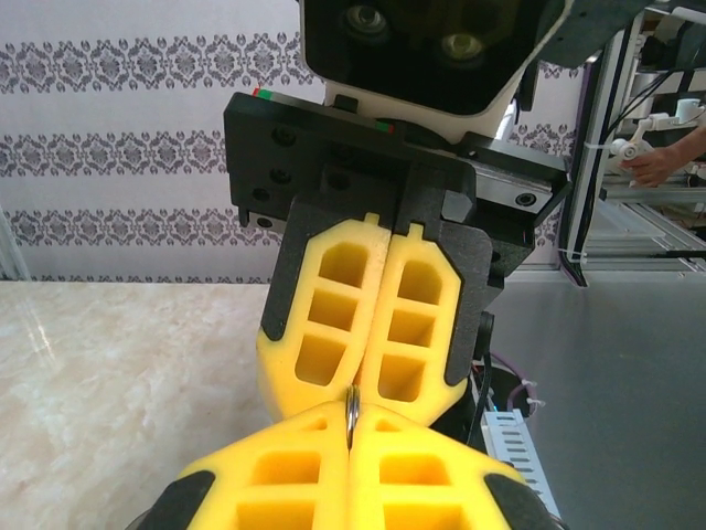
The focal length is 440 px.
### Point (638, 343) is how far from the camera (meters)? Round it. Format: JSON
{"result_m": 0.55}

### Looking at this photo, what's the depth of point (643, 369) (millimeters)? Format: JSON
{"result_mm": 511}

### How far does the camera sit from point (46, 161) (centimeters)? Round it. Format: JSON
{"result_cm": 74}

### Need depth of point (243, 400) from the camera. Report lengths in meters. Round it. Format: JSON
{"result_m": 0.49}

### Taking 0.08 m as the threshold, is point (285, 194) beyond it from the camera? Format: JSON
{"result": true}

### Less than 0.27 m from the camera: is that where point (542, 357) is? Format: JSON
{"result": false}

